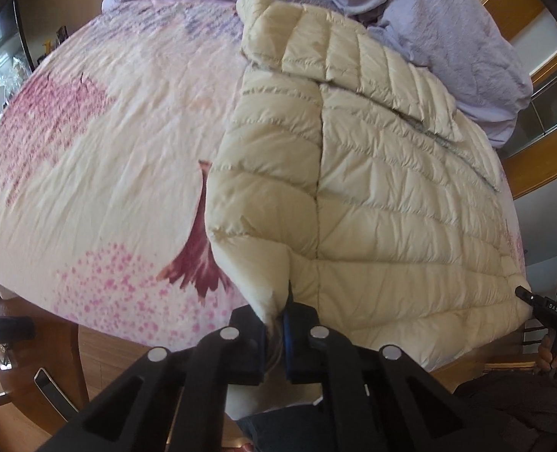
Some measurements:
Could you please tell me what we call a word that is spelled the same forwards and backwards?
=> A word that reads the same forwards and backwards is called a palindrome.
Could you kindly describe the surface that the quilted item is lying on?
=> It is lying on what looks like a bed, with a pale cover patterned in pink and a dark red tree shape.
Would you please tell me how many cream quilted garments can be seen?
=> There is one cream quilted garment in view.
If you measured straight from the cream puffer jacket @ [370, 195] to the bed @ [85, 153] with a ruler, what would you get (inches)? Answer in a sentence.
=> The straight-line distance between the cream puffer jacket @ [370, 195] and the bed @ [85, 153] is 9.4 inches.
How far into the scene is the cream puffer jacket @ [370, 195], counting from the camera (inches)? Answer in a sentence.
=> From the viewpoint of this photo, the cream puffer jacket @ [370, 195] is 6.8 inches away.
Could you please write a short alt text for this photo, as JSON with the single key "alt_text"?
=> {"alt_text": "A black gripper holding the edge of a cream quilted garment spread over patterned bedding"}
